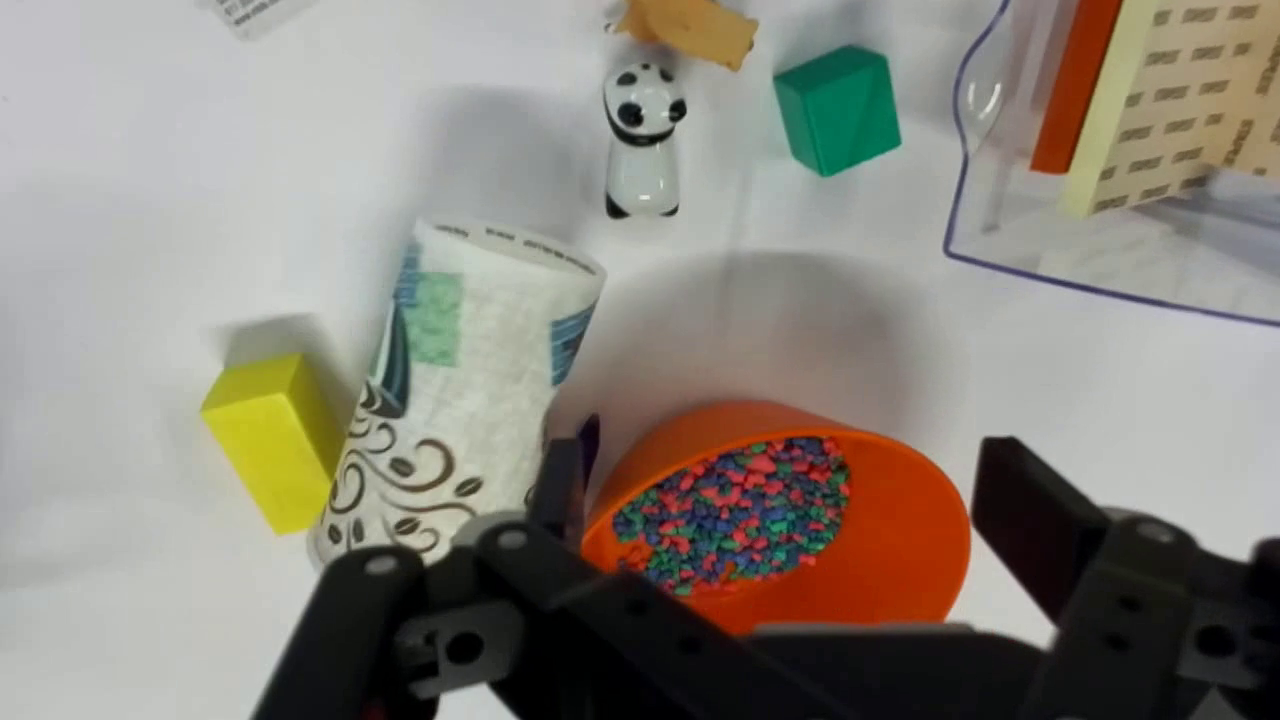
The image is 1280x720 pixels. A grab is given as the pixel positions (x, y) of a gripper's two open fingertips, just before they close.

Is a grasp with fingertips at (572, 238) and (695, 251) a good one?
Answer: No

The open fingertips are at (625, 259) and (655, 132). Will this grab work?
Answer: No

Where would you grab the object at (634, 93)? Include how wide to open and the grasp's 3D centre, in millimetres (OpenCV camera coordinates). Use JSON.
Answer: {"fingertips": [[628, 230], [648, 42]], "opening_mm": 64, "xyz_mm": [-3, -77, 252]}

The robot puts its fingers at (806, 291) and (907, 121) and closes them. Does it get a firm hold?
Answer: No

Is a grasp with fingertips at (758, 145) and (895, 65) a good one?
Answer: Yes

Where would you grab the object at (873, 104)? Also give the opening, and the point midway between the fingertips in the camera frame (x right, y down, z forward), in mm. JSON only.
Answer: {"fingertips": [[755, 136], [895, 75]], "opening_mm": 53, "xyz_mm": [63, -91, 257]}

